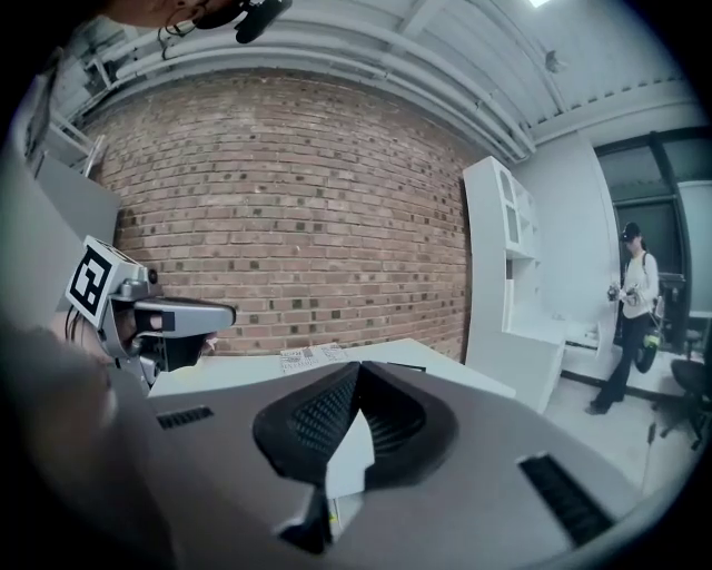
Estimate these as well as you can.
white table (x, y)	(223, 373)
